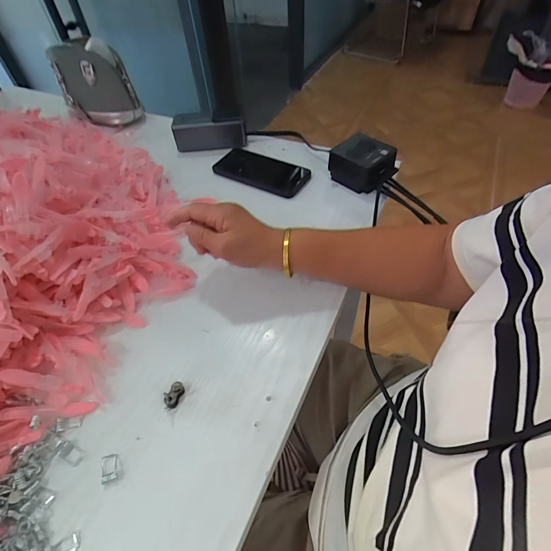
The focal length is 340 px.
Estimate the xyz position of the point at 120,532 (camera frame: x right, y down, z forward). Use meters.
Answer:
(-0.123, 0.205, 0.274)

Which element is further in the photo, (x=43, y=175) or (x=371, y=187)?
(x=371, y=187)

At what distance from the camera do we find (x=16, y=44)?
1.685 m

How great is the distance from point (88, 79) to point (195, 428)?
0.655 metres

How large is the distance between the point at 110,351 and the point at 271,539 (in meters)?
0.281

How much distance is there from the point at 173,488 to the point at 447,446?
221mm

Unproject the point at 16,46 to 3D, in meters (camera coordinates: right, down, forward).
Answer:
(-1.280, -1.133, 1.696)

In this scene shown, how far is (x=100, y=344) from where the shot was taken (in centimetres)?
38.0

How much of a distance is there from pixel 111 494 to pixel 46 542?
0.053 m

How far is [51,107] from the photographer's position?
34.20 inches

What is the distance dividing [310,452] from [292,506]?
7.1cm

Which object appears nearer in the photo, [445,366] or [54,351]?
[445,366]

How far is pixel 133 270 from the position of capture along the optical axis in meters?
0.419

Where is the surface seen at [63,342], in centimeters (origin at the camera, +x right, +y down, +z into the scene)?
(-22.7, 7.1, 36.7)

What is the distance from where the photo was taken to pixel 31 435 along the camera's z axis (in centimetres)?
31.3

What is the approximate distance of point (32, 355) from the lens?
35.2 centimetres

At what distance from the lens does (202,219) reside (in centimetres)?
37.6

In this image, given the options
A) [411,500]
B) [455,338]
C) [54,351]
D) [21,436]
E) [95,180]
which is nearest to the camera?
[411,500]

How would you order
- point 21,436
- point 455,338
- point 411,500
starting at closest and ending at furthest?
point 411,500
point 455,338
point 21,436

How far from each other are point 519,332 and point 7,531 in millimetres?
407

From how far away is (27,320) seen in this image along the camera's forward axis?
36.6 cm

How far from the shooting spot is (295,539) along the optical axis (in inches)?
15.15

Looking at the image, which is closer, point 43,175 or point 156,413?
point 156,413
